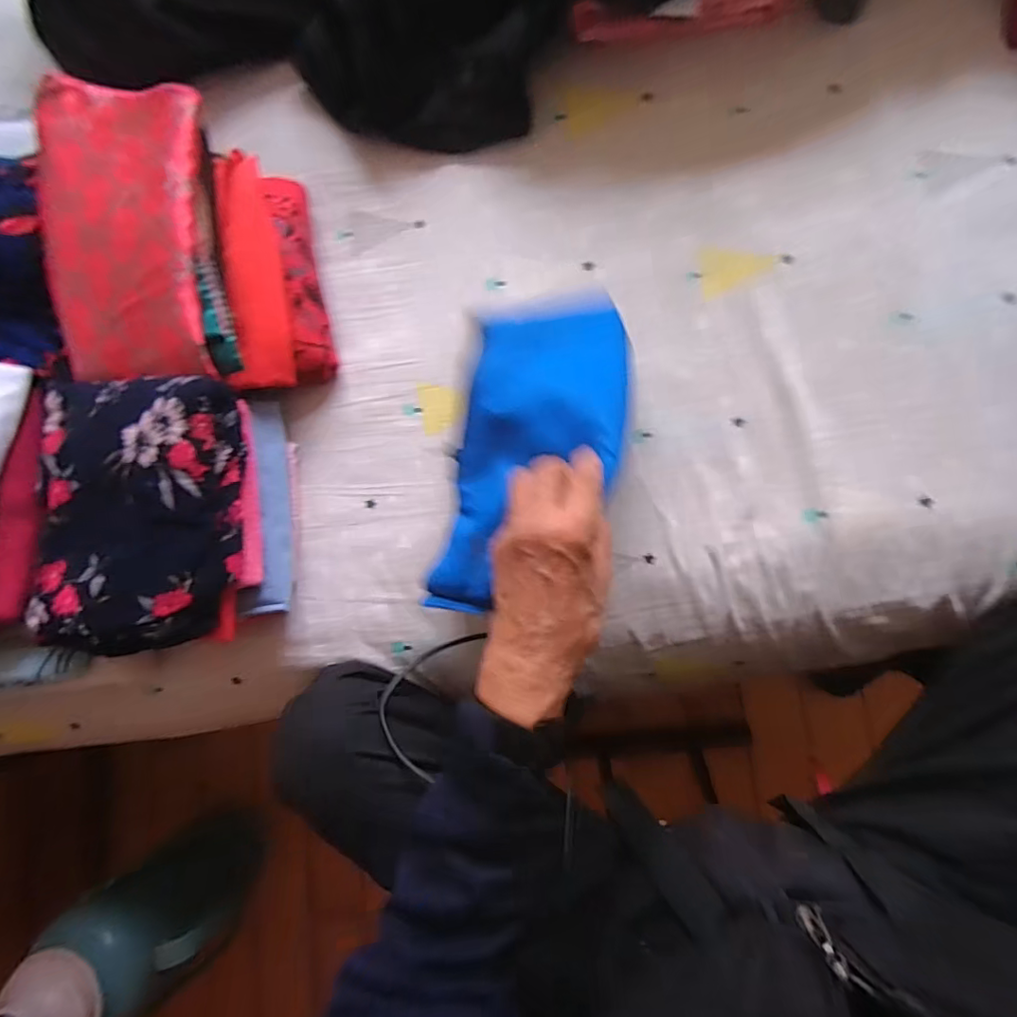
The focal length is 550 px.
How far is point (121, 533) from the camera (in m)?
0.451
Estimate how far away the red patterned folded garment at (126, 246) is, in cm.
49.1
